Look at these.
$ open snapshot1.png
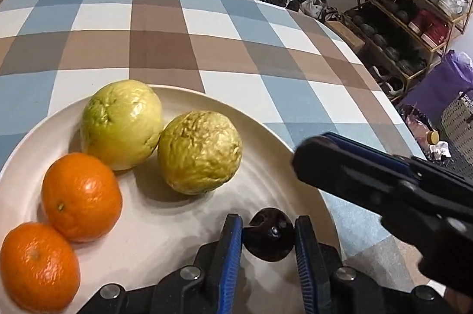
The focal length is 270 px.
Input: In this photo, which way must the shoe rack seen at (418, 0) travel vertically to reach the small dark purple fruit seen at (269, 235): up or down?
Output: down
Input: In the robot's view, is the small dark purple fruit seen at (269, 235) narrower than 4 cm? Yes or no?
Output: yes
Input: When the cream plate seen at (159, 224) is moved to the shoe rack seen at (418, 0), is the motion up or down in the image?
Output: up
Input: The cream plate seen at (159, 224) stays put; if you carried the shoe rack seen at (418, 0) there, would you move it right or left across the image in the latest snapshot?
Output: left
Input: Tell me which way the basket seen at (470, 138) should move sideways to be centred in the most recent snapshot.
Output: left
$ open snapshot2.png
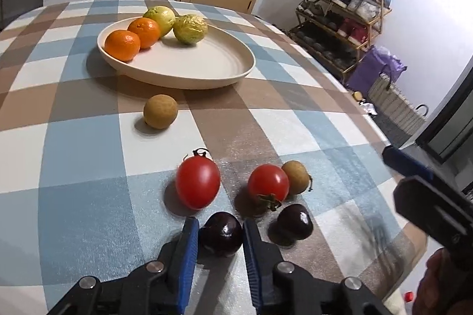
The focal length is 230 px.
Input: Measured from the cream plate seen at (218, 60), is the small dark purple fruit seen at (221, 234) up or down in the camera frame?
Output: down
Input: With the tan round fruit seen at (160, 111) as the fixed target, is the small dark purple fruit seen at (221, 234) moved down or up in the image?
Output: up
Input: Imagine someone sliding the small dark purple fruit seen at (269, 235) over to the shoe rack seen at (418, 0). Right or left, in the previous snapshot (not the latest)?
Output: right
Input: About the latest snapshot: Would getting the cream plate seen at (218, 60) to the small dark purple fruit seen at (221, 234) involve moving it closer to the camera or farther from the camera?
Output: closer
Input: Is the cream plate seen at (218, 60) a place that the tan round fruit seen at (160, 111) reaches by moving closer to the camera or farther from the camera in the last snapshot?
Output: farther
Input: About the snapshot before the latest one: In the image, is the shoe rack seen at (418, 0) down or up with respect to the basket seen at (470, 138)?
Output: up
